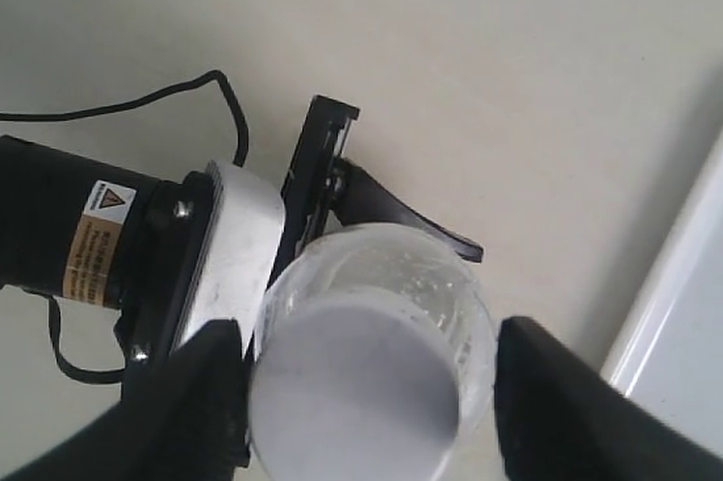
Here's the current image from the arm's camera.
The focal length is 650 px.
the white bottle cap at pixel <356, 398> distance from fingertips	1 cm
